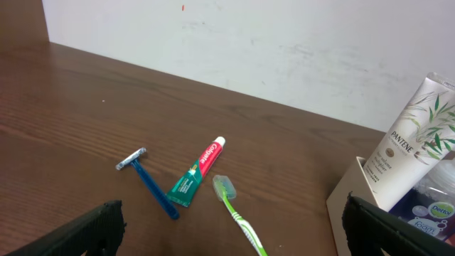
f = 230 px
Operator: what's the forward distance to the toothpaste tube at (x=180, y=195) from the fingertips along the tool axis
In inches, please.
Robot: 6.1 inches in the pointing direction.
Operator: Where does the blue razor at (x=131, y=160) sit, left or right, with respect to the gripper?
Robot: Looks like left.
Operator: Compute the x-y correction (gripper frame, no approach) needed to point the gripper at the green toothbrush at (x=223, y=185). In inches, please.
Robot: To line the gripper up with the green toothbrush at (x=223, y=185) in its own frame, it should move 0.3 inches to the left and 5.5 inches down.
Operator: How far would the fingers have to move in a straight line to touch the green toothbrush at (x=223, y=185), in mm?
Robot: Around 230 millimetres, I'd say.
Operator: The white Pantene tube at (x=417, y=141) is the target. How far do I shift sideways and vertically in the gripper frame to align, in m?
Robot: Move the gripper 0.184 metres to the right and 0.038 metres down.
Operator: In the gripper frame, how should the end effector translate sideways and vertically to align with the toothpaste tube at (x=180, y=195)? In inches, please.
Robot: To line the gripper up with the toothpaste tube at (x=180, y=195) in its own frame, it should move 2.4 inches to the left and 5.2 inches down.
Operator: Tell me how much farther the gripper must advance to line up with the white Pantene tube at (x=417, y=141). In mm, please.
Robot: Close to 124 millimetres.
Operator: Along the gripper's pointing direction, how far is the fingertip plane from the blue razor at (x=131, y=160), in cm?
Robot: Approximately 20.2 centimetres.
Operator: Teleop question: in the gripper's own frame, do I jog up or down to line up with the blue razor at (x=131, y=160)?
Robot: In the gripper's frame, pointing straight at the blue razor at (x=131, y=160) requires the gripper to move down.
